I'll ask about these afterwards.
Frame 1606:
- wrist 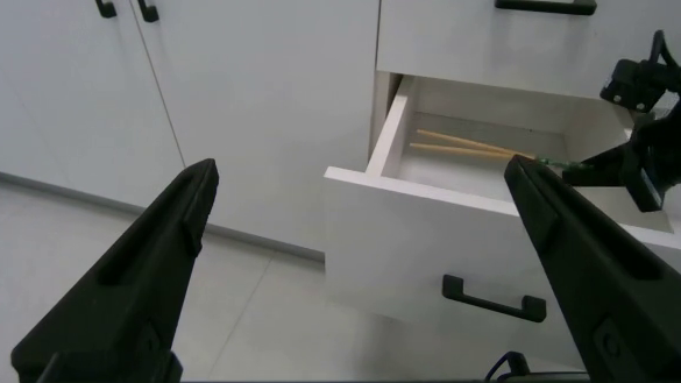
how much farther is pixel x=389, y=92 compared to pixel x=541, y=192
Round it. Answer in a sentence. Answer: It's 45 cm farther away.
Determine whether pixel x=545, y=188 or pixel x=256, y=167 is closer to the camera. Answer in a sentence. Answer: The closer one is pixel x=545, y=188.
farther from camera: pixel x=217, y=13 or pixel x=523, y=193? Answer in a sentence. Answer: Pixel x=217, y=13 sits farther back.
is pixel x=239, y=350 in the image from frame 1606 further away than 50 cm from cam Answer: Yep
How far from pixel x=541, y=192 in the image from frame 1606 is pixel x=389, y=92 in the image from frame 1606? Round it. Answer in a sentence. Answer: I'd say 47 cm.
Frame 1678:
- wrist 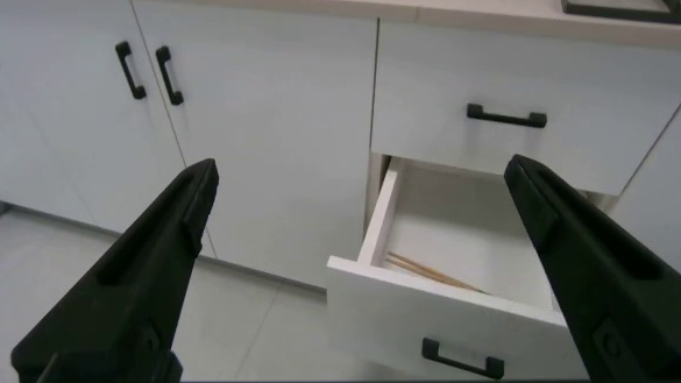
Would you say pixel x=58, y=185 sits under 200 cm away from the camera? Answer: Yep
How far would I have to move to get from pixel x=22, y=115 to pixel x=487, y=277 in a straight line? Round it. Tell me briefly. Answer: Straight line: 103 cm.
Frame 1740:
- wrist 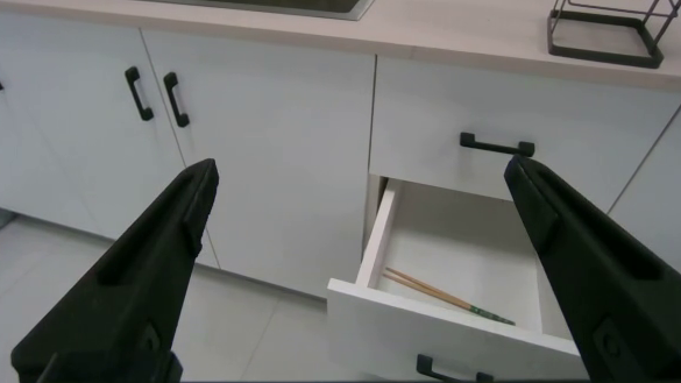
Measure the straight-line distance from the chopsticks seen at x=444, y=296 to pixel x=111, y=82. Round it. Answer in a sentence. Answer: My estimate is 72 cm.
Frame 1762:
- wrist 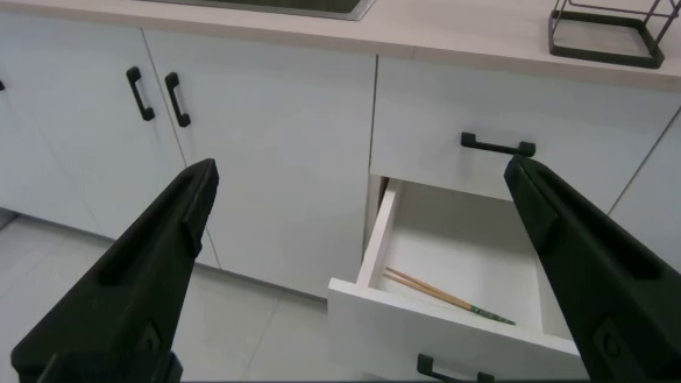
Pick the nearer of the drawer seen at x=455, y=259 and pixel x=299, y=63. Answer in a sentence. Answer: It looks like pixel x=299, y=63 is nearer.
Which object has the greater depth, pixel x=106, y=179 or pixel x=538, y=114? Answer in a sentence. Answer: Pixel x=106, y=179 is more distant.
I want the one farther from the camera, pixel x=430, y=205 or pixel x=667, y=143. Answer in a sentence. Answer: Pixel x=430, y=205 is deeper.
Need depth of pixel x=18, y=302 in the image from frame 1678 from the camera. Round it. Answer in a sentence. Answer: The depth is 100 cm.
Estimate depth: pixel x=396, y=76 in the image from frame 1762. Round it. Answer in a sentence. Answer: It's 53 cm away.
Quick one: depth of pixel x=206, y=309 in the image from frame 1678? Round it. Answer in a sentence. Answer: I'd say 98 cm.
